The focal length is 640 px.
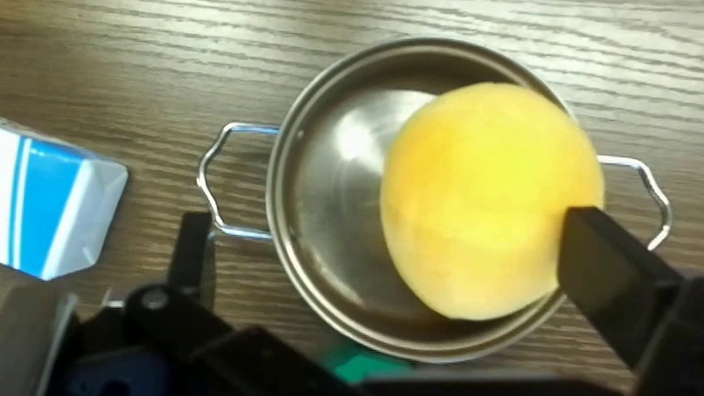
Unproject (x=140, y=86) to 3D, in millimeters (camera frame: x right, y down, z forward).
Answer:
(-78, -41, 228)

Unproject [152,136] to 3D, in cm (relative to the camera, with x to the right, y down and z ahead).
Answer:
(-7.3, -2.3, 22.8)

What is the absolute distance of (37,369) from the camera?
0.303 ft

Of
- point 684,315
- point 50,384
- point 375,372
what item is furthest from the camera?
point 375,372

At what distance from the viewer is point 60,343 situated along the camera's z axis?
0.099 meters

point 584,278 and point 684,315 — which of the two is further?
point 584,278

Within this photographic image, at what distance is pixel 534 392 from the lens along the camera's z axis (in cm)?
9.8

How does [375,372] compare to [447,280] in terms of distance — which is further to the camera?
[375,372]

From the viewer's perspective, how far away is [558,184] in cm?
16.1

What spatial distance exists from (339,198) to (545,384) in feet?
0.405

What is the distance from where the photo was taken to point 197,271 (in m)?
0.125

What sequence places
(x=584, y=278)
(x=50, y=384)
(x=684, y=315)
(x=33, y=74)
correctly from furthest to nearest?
(x=33, y=74) > (x=584, y=278) > (x=684, y=315) > (x=50, y=384)

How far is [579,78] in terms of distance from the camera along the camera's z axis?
9.29 inches

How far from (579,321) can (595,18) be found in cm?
10.7

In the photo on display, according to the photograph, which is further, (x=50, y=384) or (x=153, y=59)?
(x=153, y=59)

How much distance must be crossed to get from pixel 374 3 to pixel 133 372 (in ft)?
0.549

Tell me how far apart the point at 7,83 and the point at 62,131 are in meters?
0.029

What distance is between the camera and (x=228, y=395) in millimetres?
88

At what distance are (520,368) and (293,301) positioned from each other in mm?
81

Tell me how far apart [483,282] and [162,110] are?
13.3 centimetres

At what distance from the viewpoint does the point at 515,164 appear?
15.8 centimetres

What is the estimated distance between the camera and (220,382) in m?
0.088

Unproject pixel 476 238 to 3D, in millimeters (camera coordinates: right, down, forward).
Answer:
(29, 9, 157)
